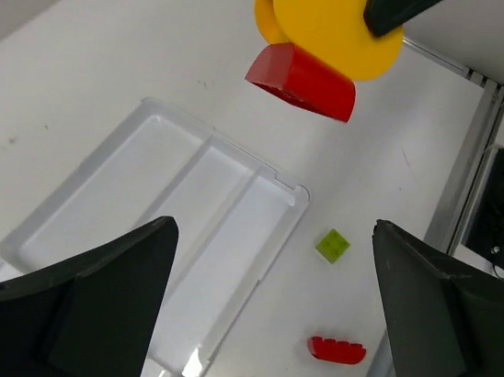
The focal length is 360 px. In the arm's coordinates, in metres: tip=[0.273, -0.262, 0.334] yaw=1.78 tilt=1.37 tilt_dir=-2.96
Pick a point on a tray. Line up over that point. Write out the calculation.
Tray: at (174, 193)
Going straight down, the gripper lands at: (247, 325)
Offset right in the picture: about -0.105 m
Offset up in the picture: about 0.160 m
Picture right, in the arm's axes = (cos(yaw), sin(yaw)) = (cos(1.78), sin(1.78)) = (-0.208, 0.978)
Picture up, in the arm's axes = (-sin(yaw), cos(yaw)) = (-0.978, -0.208)
Move = offset right * picture right + offset up * picture up = -0.105 * (-0.208, 0.978) + 0.160 * (-0.978, -0.208) = (-0.135, -0.136) m
New position = tip + move = (0.273, -0.262) + (-0.135, -0.136) = (0.138, -0.398) m
Length of the move = sqrt((-0.135)^2 + (-0.136)^2) = 0.192 m
Lined up to begin with (within 0.02 m)? 0.192 >= 0.02, so no
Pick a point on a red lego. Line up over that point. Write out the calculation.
Red lego: at (336, 350)
Going straight down, the gripper lands at: (247, 325)
Offset right in the picture: about 0.101 m
Offset up in the picture: about -0.029 m
Picture right, in the arm's axes = (cos(yaw), sin(yaw)) = (cos(1.78), sin(1.78)) = (-0.208, 0.978)
Picture up, in the arm's axes = (-sin(yaw), cos(yaw)) = (-0.978, -0.208)
Move = offset right * picture right + offset up * picture up = 0.101 * (-0.208, 0.978) + (-0.029) * (-0.978, -0.208) = (0.007, 0.105) m
New position = tip + move = (0.273, -0.262) + (0.007, 0.105) = (0.280, -0.157) m
Length of the move = sqrt(0.007^2 + 0.105^2) = 0.105 m
Lined up to begin with (within 0.02 m)? 0.105 >= 0.02, so no
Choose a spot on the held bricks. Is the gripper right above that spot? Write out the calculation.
Held bricks: at (325, 15)
Going straight down, the gripper lands at: (247, 325)
Offset right in the picture: about 0.017 m
Offset up in the picture: about 0.077 m
Picture right, in the arm's axes = (cos(yaw), sin(yaw)) = (cos(1.78), sin(1.78)) = (-0.208, 0.978)
Picture up, in the arm's axes = (-sin(yaw), cos(yaw)) = (-0.978, -0.208)
Move = offset right * picture right + offset up * picture up = 0.017 * (-0.208, 0.978) + 0.077 * (-0.978, -0.208) = (-0.079, 0.001) m
New position = tip + move = (0.273, -0.262) + (-0.079, 0.001) = (0.194, -0.261) m
Length of the move = sqrt((-0.079)^2 + 0.001^2) = 0.079 m
Lined up (within 0.02 m)? 0.079 >= 0.02, so no
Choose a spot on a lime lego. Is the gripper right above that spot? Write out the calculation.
Lime lego: at (332, 244)
Going straight down, the gripper lands at: (247, 325)
Offset right in the picture: about 0.105 m
Offset up in the picture: about 0.100 m
Picture right, in the arm's axes = (cos(yaw), sin(yaw)) = (cos(1.78), sin(1.78)) = (-0.208, 0.978)
Picture up, in the arm's axes = (-sin(yaw), cos(yaw)) = (-0.978, -0.208)
Move = offset right * picture right + offset up * picture up = 0.105 * (-0.208, 0.978) + 0.100 * (-0.978, -0.208) = (-0.120, 0.082) m
New position = tip + move = (0.273, -0.262) + (-0.120, 0.082) = (0.153, -0.180) m
Length of the move = sqrt((-0.120)^2 + 0.082^2) = 0.145 m
Lined up (within 0.02 m)? 0.145 >= 0.02, so no
